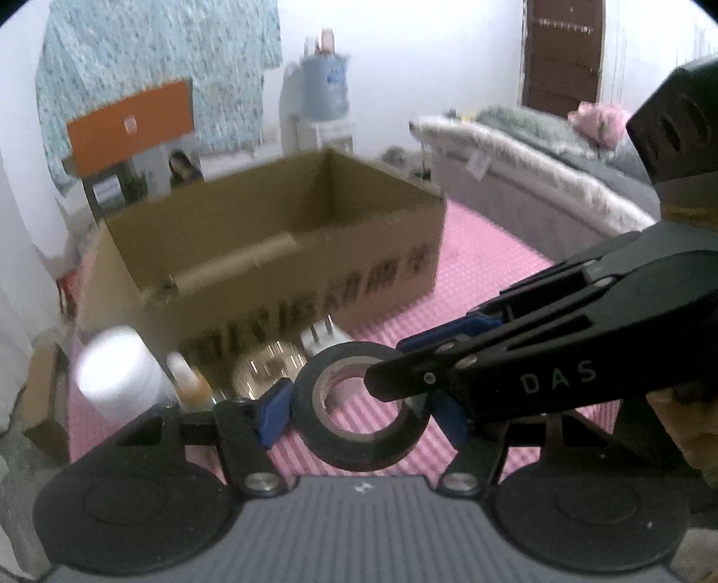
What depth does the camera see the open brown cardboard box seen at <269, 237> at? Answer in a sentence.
From the lens, the open brown cardboard box seen at <269, 237> is about 433 mm away.
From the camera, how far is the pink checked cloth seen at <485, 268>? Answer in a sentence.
The depth of the pink checked cloth seen at <485, 268> is 382 mm.
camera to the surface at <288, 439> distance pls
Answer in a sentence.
The surface at <288, 439> lies at roughly 230 mm from the camera.
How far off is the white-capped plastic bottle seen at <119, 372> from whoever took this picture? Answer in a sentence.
The photo places the white-capped plastic bottle seen at <119, 372> at a depth of 145 mm.
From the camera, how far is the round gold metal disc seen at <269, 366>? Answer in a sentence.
The round gold metal disc seen at <269, 366> appears at a camera distance of 228 mm.
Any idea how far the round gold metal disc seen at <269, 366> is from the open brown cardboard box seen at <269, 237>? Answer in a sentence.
The distance separating the round gold metal disc seen at <269, 366> and the open brown cardboard box seen at <269, 237> is roughly 253 mm.
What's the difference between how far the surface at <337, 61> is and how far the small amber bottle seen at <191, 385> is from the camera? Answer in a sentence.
The depth of the surface at <337, 61> exceeds that of the small amber bottle seen at <191, 385> by 1238 mm.
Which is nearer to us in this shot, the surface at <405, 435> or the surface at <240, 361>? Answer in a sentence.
Of the surface at <405, 435> and the surface at <240, 361>, the one in front from the camera's view is the surface at <405, 435>.
